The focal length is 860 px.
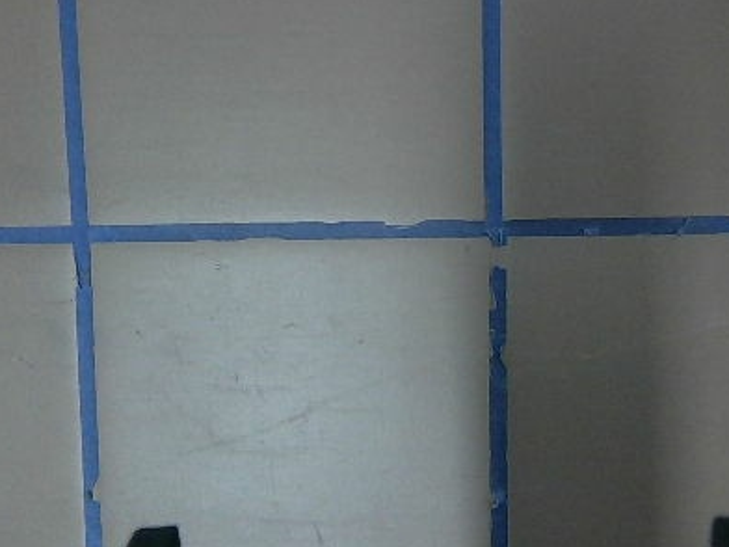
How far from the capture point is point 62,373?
1.698 ft

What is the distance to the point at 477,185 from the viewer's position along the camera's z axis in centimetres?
48.6

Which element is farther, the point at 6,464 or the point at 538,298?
the point at 6,464

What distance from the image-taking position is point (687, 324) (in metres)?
0.489

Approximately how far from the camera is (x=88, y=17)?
1.603 feet

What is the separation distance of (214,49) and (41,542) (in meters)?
0.314

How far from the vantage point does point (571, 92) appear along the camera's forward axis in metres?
0.476

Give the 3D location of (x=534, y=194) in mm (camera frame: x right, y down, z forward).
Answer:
(96, -45, 485)

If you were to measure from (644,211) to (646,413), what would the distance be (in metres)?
0.116

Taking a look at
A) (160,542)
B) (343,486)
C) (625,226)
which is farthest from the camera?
(343,486)

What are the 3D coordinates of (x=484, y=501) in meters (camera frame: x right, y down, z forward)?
(0.070, 0.133, 0.510)

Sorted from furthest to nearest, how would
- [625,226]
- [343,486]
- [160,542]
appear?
[343,486] → [625,226] → [160,542]

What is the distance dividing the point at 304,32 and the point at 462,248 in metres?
0.152

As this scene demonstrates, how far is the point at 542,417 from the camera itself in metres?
0.502

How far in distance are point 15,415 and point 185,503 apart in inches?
4.49

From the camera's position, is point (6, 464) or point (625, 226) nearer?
point (625, 226)

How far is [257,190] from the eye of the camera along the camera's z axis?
0.495 meters

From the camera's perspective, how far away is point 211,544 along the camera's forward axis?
0.526 metres

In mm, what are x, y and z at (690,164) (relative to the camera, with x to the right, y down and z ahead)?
(182, -61, 477)

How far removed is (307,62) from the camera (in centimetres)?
48.3

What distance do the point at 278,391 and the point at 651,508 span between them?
227 mm

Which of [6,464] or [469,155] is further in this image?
[6,464]

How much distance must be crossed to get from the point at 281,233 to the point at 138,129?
0.335 ft
